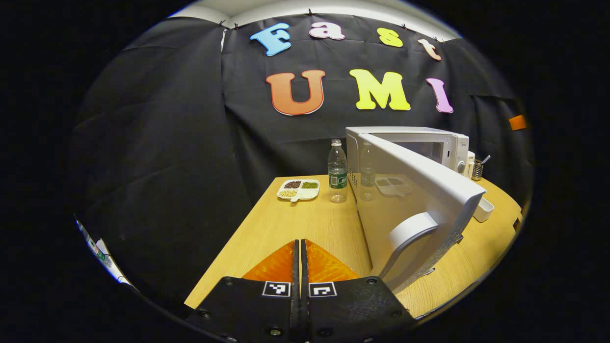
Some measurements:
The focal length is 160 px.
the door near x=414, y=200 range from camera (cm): 12
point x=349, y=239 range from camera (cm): 33
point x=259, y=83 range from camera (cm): 71
